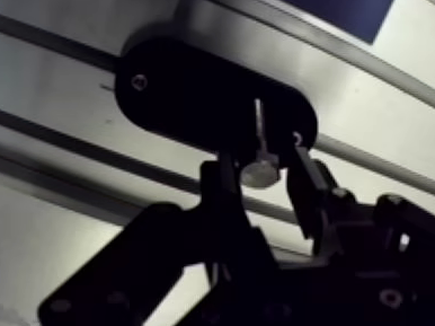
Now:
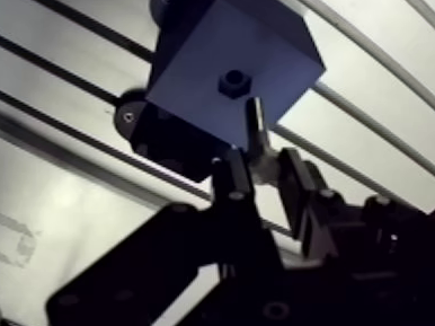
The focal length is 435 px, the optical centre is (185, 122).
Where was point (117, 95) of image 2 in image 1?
[116, 52]
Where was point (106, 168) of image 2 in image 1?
[126, 194]
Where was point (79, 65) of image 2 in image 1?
[50, 12]
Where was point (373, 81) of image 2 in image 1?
out of view
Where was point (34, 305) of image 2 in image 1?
out of view
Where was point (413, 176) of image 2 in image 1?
out of view
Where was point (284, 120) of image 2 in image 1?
[383, 49]
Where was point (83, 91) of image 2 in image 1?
[63, 58]
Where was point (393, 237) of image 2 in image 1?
on the gripper
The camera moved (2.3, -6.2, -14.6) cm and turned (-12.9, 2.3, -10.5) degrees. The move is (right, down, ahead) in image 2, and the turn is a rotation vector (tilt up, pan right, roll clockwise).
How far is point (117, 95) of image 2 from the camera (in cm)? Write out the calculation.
Match in image 1: (116, 52)
Lens distortion: small
With the camera's turn undone = (116, 52) rotated by (12.9, -2.3, 10.5) degrees = (117, -69)
Shift in y = -69 - 95 = -164 px
Pixels from centre = -69 - 122 = -191 px
Depth = (focal length × move down - pixels from centre × move ahead) / shift = (435 × (-6.2) - (-191) × (-14.6)) / (-164) = (-2697 - 2788.6) / (-164) = -5485.6 / (-164) = 33.4 cm
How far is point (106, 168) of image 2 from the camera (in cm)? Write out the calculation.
Match in image 1: (126, 194)
Lens distortion: small
With the camera's turn undone = (126, 194) rotated by (12.9, -2.3, 10.5) degrees = (106, 83)
Shift in y = 83 - 168 = -85 px
Pixels from centre = 83 - 122 = -39 px
Depth = (focal length × move down - pixels from centre × move ahead) / shift = (435 × (-6.2) - (-39) × (-14.6)) / (-85) = (-2697 - 569.4) / (-85) = -3266.4 / (-85) = 38.4 cm
